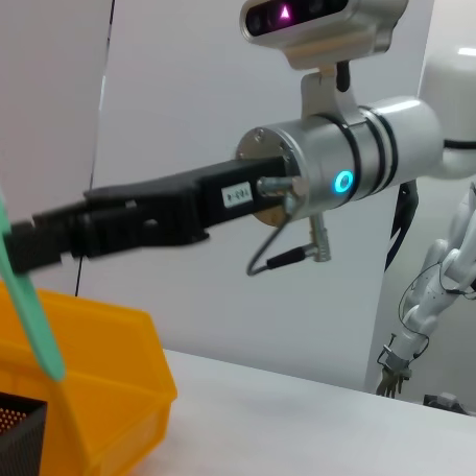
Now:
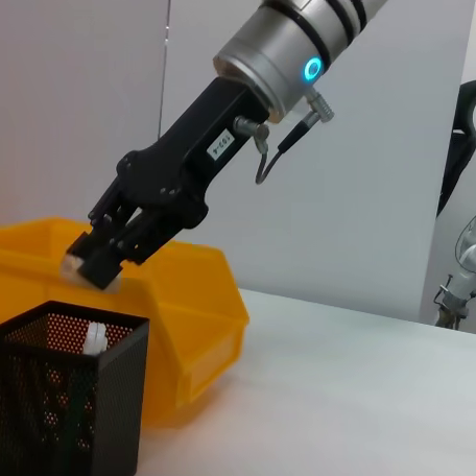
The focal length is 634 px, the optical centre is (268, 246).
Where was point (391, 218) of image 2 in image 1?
[337, 279]
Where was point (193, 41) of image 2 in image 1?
[132, 87]
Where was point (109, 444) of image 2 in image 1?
out of view
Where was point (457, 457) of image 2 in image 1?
out of view
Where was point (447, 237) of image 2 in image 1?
[390, 296]
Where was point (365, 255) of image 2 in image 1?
[309, 317]
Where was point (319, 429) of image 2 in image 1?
out of view
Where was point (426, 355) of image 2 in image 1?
[372, 430]
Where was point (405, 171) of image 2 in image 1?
[351, 231]
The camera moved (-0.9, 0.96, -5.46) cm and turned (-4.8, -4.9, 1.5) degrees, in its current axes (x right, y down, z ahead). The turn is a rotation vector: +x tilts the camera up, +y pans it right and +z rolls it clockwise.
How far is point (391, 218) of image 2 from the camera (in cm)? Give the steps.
Match in image 1: (337, 279)
Lens distortion: small
Corrected for the turn = (337, 279) rotated by (4.8, 4.9, -1.5) degrees = (393, 223)
Parallax in y = 223 - 218 = 5 px, too small to triangulate
Estimated depth ~ 86.3 cm
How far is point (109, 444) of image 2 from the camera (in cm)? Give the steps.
Match in image 1: out of view, so can't triangulate
Estimated depth ~ 37.8 cm
